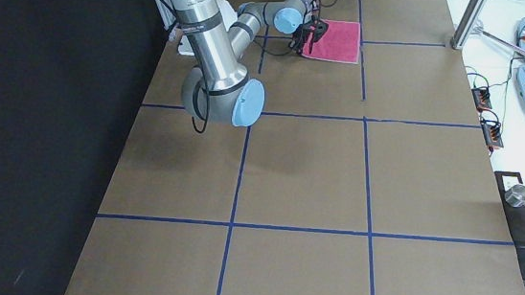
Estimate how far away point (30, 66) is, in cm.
83.6
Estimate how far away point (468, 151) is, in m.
1.159
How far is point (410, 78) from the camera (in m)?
1.349
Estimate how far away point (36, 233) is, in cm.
92.8
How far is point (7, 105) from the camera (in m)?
0.778
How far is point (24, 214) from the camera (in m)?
0.874
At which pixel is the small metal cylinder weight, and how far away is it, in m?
(519, 194), 1.087 m
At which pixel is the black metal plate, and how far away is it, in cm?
(521, 221), 106.3 cm
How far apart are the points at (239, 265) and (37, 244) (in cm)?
53.9
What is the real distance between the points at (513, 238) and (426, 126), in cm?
42.1
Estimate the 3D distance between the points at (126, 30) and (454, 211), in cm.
127.2
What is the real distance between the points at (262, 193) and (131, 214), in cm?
38.9
